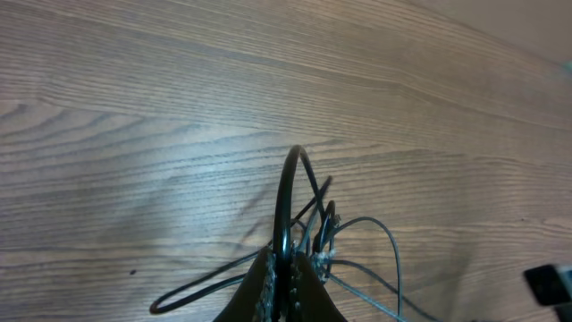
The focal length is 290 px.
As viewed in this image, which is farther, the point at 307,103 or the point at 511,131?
the point at 511,131

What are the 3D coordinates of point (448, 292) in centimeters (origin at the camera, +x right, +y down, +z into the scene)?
(24.8, 20.2, 44.2)

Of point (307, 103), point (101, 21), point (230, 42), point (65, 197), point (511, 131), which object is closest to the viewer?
point (65, 197)

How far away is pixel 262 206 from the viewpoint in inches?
12.98

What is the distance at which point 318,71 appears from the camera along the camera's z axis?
389 mm

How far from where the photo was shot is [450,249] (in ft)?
1.498

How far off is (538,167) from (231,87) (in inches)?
26.01

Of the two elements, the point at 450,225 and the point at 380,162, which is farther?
the point at 450,225

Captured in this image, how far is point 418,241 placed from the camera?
0.428 metres

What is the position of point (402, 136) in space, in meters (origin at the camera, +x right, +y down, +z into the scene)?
(0.176, -0.038, 0.441)

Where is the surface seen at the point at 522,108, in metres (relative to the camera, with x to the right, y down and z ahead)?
(0.498, -0.112, 0.607)

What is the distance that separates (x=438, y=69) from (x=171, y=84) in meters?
0.440

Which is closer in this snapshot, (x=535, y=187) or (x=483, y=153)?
(x=483, y=153)

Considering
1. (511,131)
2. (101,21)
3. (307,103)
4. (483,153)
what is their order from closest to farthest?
1. (101,21)
2. (307,103)
3. (483,153)
4. (511,131)

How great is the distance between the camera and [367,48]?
43.4 cm

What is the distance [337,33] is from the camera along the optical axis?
411 mm

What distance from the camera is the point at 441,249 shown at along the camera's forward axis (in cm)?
44.7

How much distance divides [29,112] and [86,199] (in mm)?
88

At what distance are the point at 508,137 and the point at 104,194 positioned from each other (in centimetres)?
68.3

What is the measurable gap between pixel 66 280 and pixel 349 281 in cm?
29.7

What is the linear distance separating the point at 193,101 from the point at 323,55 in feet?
0.627

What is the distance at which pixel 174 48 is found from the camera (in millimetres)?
310

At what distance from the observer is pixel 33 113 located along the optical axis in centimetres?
25.0
